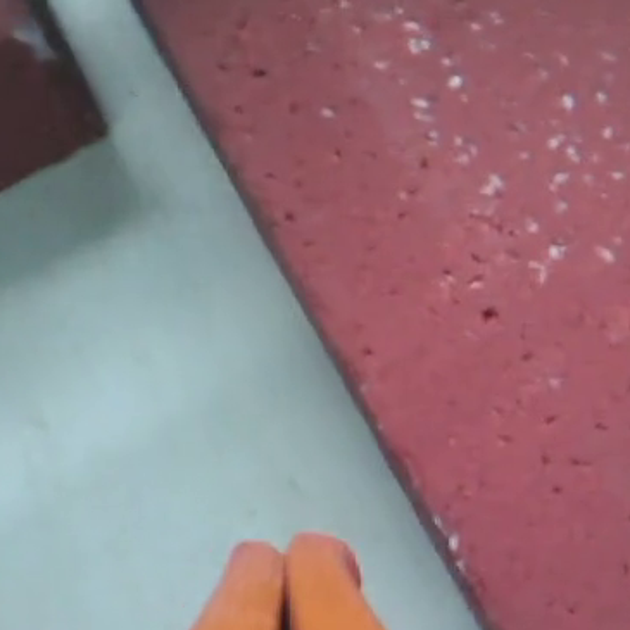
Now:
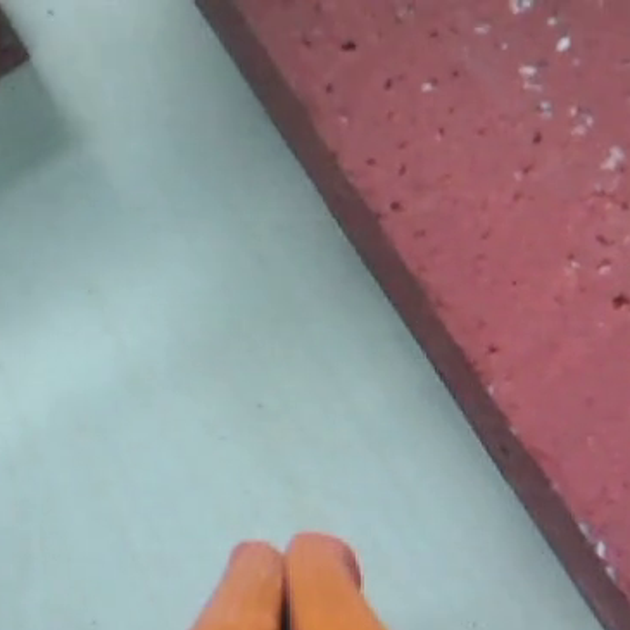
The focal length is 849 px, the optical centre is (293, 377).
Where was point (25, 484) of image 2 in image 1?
[53, 545]
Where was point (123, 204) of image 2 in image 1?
[182, 281]
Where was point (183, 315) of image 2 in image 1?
[229, 394]
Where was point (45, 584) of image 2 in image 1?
out of view
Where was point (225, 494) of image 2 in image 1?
hidden
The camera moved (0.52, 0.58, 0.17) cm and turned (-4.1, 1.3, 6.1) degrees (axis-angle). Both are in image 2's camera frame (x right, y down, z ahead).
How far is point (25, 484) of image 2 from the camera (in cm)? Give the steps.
Match in image 1: (53, 545)
Lens distortion: small
Without the rotation = (53, 545) rotated by (4.1, -1.3, -6.1) degrees = (51, 509)
Shift in x = 51 − 25 = 26 px
Pixels from centre = 51 − 293 = -242 px
Depth = (focal length × move right − pixels from centre × move ahead) / shift = (849 × 0.52 − (-242) × 0.17) / 26 = (441.48 − (-41.14)) / 26 = 482.62 / 26 = 18.6 cm
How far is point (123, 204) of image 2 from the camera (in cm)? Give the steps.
Match in image 1: (182, 281)
Lens distortion: small
Without the rotation = (182, 281) rotated by (4.1, -1.3, -6.1) degrees = (148, 232)
Shift in y = 232 − 204 = 28 px
Pixels from centre = 232 − 377 = -145 px
Depth = (focal length × move down − pixels from centre × move ahead) / shift = (849 × 0.58 − (-145) × 0.17) / 28 = (492.42 − (-24.65)) / 28 = 517.07 / 28 = 18.5 cm
